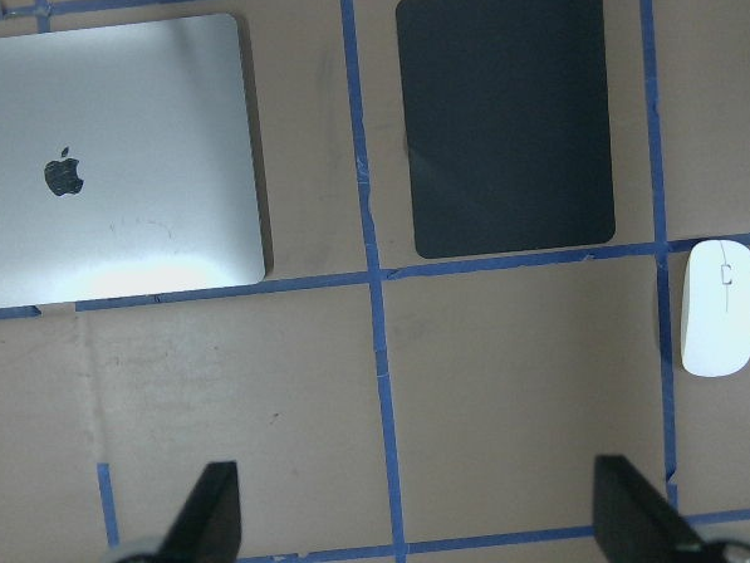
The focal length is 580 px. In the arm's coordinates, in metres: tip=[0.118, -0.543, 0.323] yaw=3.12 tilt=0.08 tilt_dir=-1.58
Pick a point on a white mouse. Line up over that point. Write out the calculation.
White mouse: at (722, 287)
Going straight down, the gripper lands at: (386, 319)
Offset right in the picture ≈ 0.271 m
Offset up in the picture ≈ 0.024 m
Picture right, in the arm's axes = (cos(yaw), sin(yaw)) = (cos(3.12), sin(3.12)) = (-1.000, 0.022)
Picture up, in the arm's axes = (-sin(yaw), cos(yaw)) = (-0.022, -1.000)
Move = offset right · picture right + offset up · picture up = 0.271 · (-1.000, 0.022) + 0.024 · (-0.022, -1.000) = (-0.272, -0.018) m
Target = tip + move = (0.118, -0.543) + (-0.272, -0.018) = (-0.154, -0.561) m
Distance to move = √((-0.272)² + (-0.018)²) = 0.273 m
Lined up before the move (within 0.02 m)? 0.273 ≥ 0.02, so no
